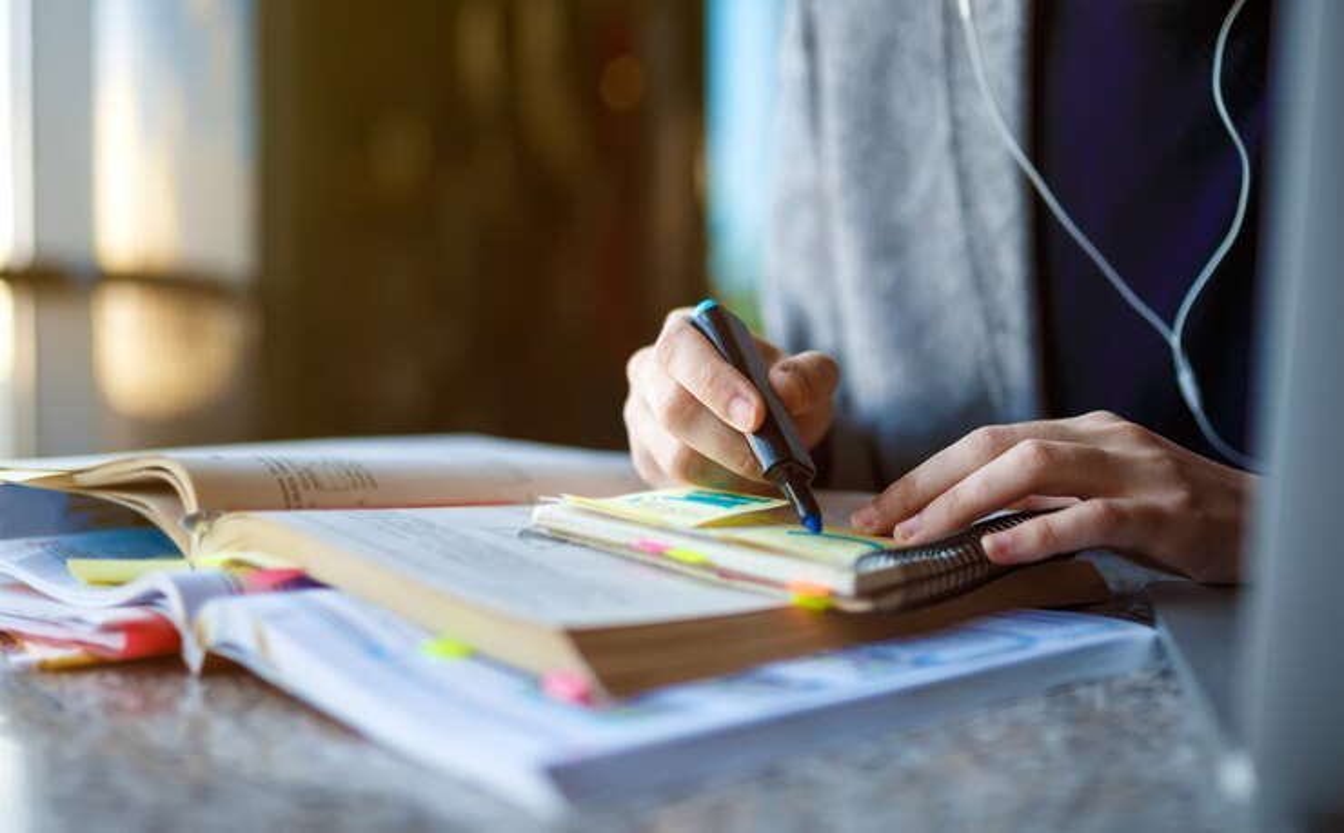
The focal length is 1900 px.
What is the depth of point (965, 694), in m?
0.617
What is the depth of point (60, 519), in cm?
83.5
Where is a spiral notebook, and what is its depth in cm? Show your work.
Location: (776, 547)
Opposite edges: (536, 514), (1001, 576)
Apparent size = sqrt((1001 - 536)**2 + (576 - 514)**2) = 469 px
Real size ~ 17.2 cm
Depth = focal length * real size / apparent size = 1900 * 17.2 / 469 = 69.7 cm
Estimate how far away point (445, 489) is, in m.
0.889
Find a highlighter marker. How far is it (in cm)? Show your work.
Location: (776, 421)
Opposite edges: (711, 300), (820, 530)
Apparent size = sqrt((820 - 711)**2 + (530 - 300)**2) = 255 px
Real size ~ 10.8 cm
Depth = focal length * real size / apparent size = 1900 * 10.8 / 255 = 80.5 cm
